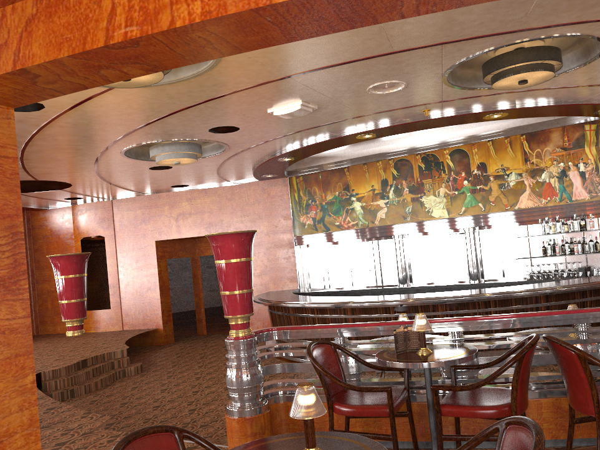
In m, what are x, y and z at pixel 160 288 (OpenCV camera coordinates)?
(-3.29, 1.49, 12.98)

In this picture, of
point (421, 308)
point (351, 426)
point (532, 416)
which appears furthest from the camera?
point (421, 308)

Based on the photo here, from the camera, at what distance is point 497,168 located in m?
9.99

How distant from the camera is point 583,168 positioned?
924cm

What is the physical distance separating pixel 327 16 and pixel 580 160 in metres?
9.06

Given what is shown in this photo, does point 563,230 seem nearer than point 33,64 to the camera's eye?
No

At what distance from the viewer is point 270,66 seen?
17.2 feet

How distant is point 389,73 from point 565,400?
3.60 metres

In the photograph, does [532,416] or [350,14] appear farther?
[532,416]

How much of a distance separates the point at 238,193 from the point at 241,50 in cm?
1121

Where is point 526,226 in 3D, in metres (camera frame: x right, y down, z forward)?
(4.08, 0.02, 9.92)

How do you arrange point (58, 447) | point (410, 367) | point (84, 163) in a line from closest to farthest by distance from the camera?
point (410, 367)
point (58, 447)
point (84, 163)

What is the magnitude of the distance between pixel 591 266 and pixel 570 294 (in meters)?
2.18

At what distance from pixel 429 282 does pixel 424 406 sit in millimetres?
7305

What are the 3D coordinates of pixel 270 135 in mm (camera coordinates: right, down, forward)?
(-437, -1326, 8202)

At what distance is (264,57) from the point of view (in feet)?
16.4

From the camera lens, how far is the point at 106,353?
977 centimetres

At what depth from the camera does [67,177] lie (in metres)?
10.1

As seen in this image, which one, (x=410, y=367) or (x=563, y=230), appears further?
(x=563, y=230)

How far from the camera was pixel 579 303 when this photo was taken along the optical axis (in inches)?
300

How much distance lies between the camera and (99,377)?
8946mm

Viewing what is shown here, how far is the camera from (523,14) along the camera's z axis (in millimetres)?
4559

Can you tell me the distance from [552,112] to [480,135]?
196 cm
